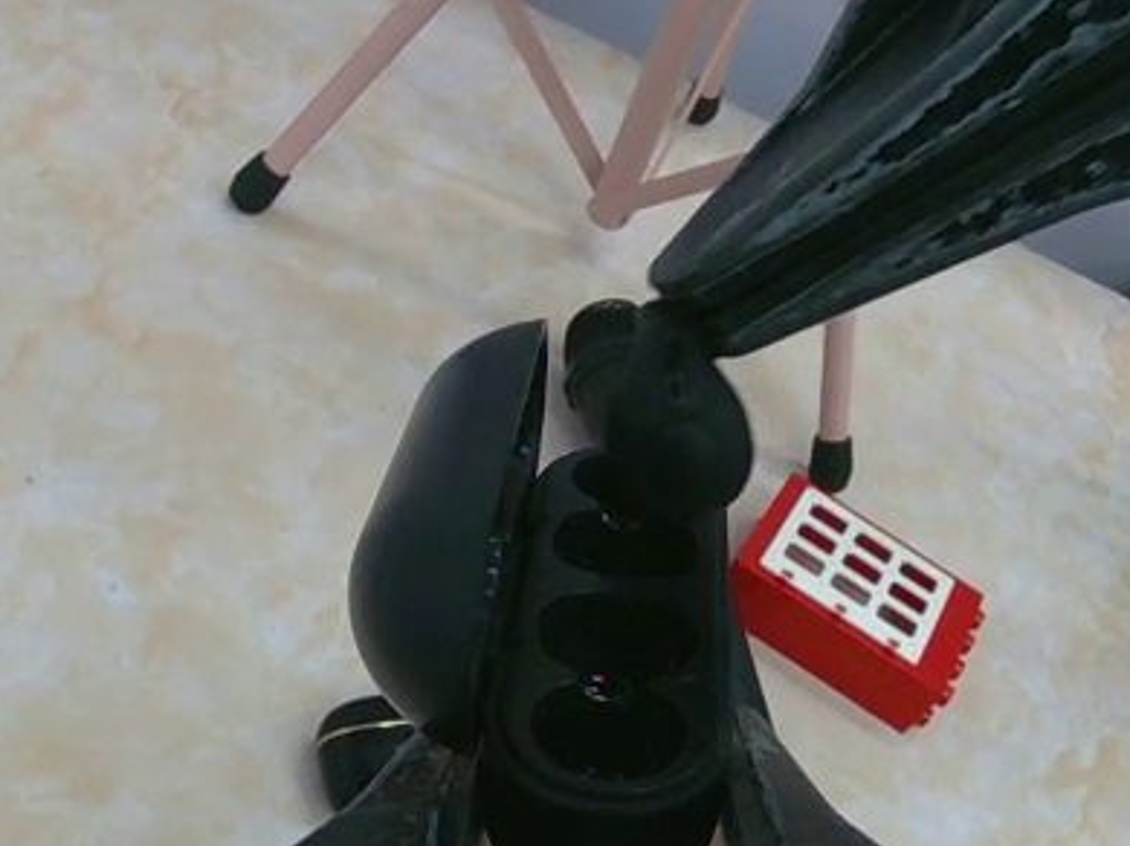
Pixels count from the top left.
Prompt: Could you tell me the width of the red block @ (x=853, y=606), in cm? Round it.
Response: 10 cm

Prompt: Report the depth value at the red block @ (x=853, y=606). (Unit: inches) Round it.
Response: 19 in

